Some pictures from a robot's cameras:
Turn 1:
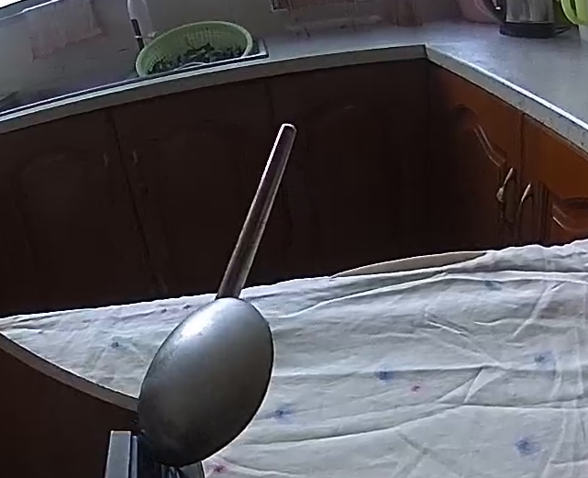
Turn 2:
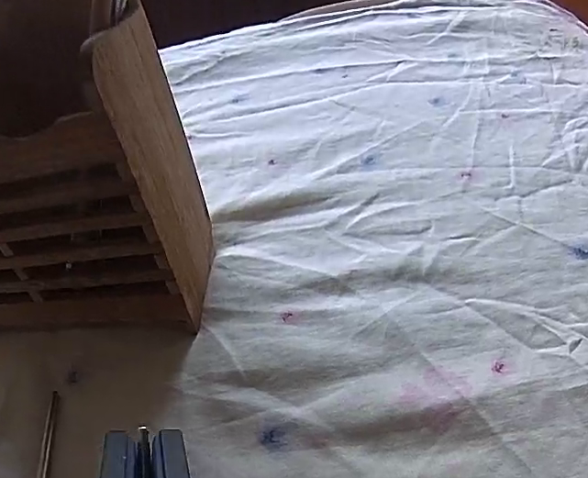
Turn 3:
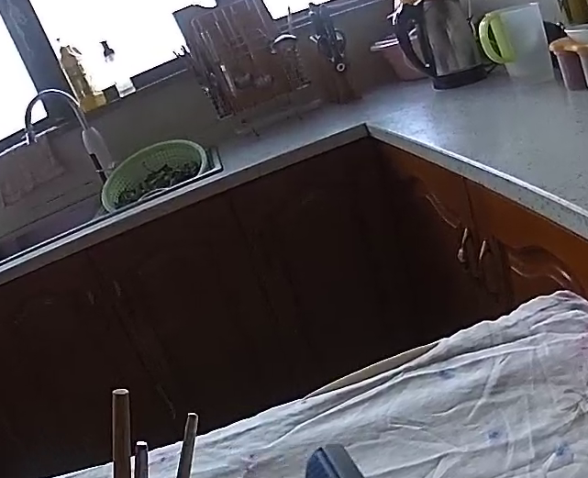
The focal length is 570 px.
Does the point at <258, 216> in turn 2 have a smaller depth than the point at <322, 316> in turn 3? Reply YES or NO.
YES
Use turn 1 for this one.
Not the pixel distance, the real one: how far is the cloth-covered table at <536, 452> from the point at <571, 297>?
5.6 inches
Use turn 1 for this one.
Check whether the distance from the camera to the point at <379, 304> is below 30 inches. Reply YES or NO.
YES
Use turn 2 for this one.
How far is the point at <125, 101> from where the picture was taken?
7.0 inches
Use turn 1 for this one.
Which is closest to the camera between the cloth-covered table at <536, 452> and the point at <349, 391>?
the cloth-covered table at <536, 452>
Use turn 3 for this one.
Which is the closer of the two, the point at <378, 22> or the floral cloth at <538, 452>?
the floral cloth at <538, 452>
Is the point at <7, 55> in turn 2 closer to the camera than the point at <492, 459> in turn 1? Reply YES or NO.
YES
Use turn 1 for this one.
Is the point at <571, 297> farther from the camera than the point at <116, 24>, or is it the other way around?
the point at <116, 24>
